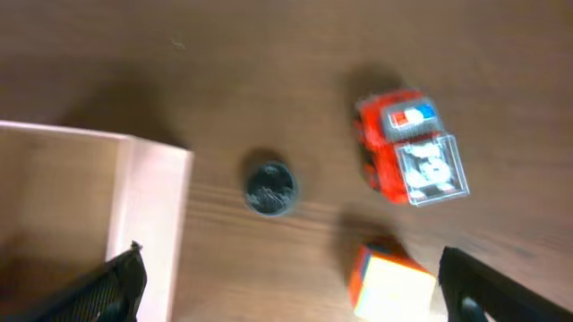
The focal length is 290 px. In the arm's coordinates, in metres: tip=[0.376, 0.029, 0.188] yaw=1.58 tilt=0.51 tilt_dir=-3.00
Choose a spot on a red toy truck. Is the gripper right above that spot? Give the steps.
Red toy truck: pixel (413, 164)
Spot straight below the gripper: (298, 209)
Gap right in the picture ~ 0.085 m
Gap up in the picture ~ 0.041 m
Picture right, in the arm's axes = (cos(yaw), sin(yaw)) = (cos(1.58), sin(1.58)) = (-0.009, 1.000)
Picture up, in the arm's axes = (-sin(yaw), cos(yaw)) = (-1.000, -0.009)
Move = gap right * picture right + gap up * picture up = 0.085 * (-0.009, 1.000) + 0.041 * (-1.000, -0.009) = (-0.042, 0.085) m
Goal = tip + move = (0.376, 0.029) + (-0.042, 0.085) = (0.334, 0.114) m
Length of the move = sqrt((-0.042)**2 + 0.085**2) = 0.095 m
Lined up (within 0.02 m)? 0.095 >= 0.02, so no
